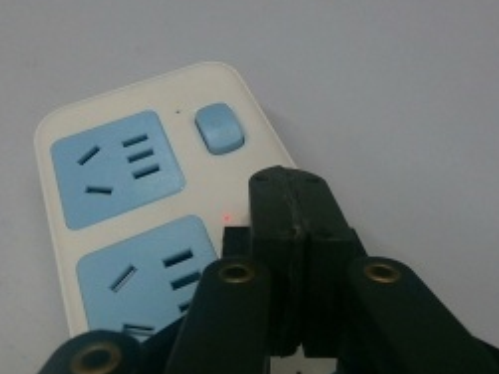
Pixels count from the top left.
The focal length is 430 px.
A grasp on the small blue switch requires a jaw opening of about 0.01 meters.
